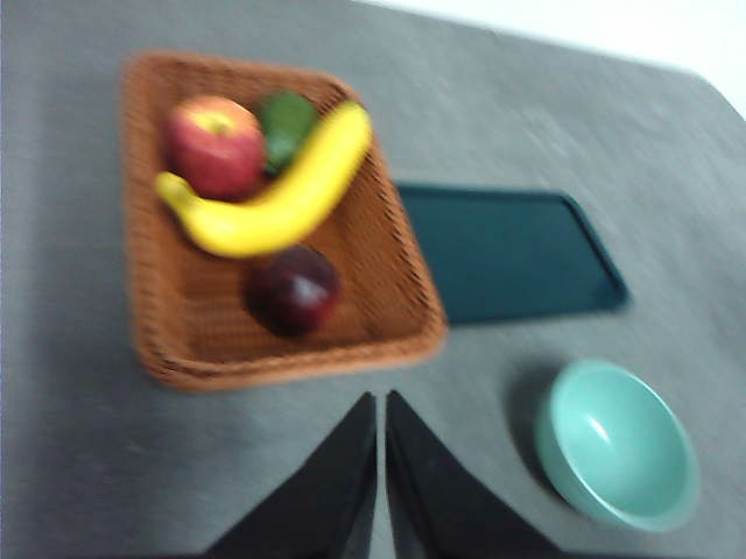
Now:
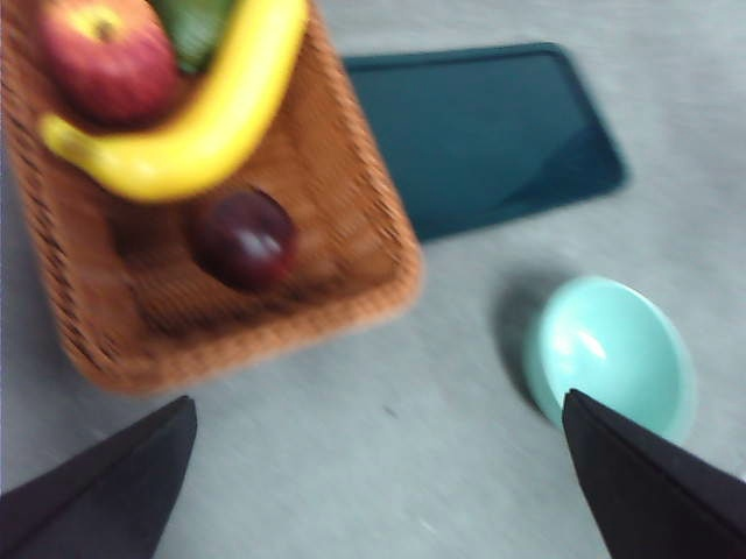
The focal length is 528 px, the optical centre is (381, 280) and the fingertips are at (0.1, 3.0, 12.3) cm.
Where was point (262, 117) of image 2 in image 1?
[323, 206]
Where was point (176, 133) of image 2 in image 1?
[256, 206]
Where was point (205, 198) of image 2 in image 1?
[265, 260]
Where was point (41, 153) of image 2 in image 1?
[154, 202]
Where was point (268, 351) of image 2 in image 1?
[304, 370]
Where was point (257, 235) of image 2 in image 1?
[309, 281]
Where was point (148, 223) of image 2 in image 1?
[214, 278]
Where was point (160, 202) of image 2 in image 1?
[231, 255]
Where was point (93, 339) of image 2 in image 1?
[163, 336]
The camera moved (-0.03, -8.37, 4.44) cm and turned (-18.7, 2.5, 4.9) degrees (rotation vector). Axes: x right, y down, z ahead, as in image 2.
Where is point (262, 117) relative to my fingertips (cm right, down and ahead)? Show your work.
Match in image 1: (323, 206)
Lens distortion: small
Without the rotation = (323, 206) rotated by (18.7, -2.5, -4.9) degrees = (277, 21)
Parallax in y = 21 - 117 = -96 px
Pixels from centre = 21 - 280 = -259 px
Depth = (focal length * move down - pixels from centre * move ahead) / parallax = (528 * (-8.37) - (-259) * 4.44) / (-96) = (-4419.36 - (-1149.96)) / (-96) = -3269.4 / (-96) = 34.1 cm
Right of the camera = (x - centre x) * depth / focal length = (262 - 381) * 34.1 / 528 = -7.7 cm
Down from the camera = (y - centre y) * depth / focal length = (117 - 280) * 34.1 / 528 = -10.5 cm
Offset = (right, down, depth) - fingertips = (-7.7, -10.5, 34.1) - (0.1, 3.0, 12.3) = (-7.8, -13.5, 21.8) cm
Between the fingers? no
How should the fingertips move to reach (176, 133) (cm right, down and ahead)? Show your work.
Match in image 1: (256, 206)
Lens distortion: small
Without the rotation = (256, 206) rotated by (18.7, -2.5, -4.9) degrees = (202, 27)
Parallax in y = 27 - 133 = -106 px
Pixels from centre = 27 - 280 = -253 px
Depth = (focal length * move down - pixels from centre * move ahead) / parallax = (528 * (-8.37) - (-253) * 4.44) / (-106) = (-4419.36 - (-1123.32)) / (-106) = -3296.04 / (-106) = 31.1 cm
Right of the camera = (x - centre x) * depth / focal length = (176 - 381) * 31.1 / 528 = -12.1 cm
Down from the camera = (y - centre y) * depth / focal length = (133 - 280) * 31.1 / 528 = -8.7 cm
Offset = (right, down, depth) - fingertips = (-12.1, -8.7, 31.1) - (0.1, 3.0, 12.3) = (-12.2, -11.7, 18.8) cm
Between the fingers? no
